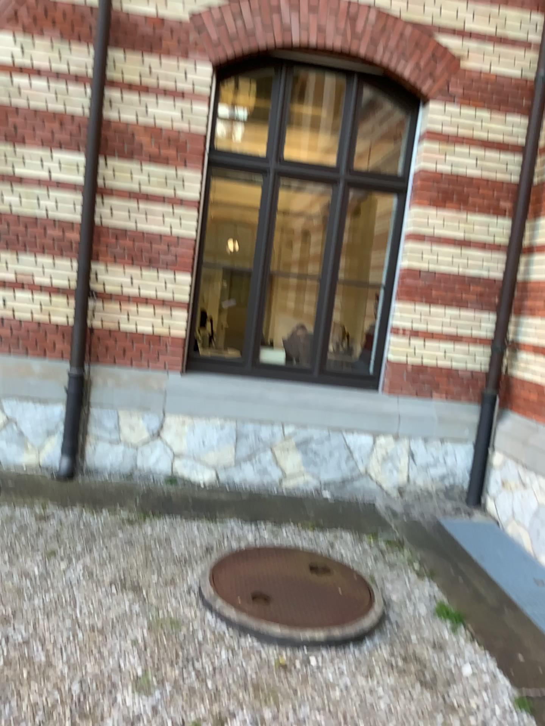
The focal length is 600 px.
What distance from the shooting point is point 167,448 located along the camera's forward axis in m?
4.71

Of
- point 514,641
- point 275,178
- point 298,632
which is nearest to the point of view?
point 298,632

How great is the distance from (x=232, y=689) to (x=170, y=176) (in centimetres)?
353

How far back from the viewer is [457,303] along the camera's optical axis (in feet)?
16.1

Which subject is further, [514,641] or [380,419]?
[380,419]

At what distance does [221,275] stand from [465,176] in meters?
2.13

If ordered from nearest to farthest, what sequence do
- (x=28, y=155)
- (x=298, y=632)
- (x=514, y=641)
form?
(x=298, y=632)
(x=514, y=641)
(x=28, y=155)

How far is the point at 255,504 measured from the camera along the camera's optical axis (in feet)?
14.7

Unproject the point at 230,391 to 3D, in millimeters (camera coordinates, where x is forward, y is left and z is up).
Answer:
(4738, 328, -287)

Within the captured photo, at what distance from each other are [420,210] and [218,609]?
11.2ft

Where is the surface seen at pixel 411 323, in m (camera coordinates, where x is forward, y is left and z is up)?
(4.91, -1.15, 0.26)

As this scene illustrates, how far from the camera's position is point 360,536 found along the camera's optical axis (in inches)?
162

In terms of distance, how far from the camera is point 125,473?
466 centimetres

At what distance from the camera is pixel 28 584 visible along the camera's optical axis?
2996 millimetres

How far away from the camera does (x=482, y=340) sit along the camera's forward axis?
4.92m

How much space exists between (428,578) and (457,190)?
2994 millimetres

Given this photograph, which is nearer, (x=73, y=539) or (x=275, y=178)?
(x=73, y=539)

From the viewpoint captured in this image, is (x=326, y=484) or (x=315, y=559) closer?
(x=315, y=559)

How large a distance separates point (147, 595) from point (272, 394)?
208 centimetres

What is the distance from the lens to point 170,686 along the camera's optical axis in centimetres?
237

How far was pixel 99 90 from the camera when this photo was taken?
4.40 m

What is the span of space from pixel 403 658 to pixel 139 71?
4.20 metres

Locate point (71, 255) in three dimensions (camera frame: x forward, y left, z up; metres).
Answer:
(4.55, 1.52, 0.76)
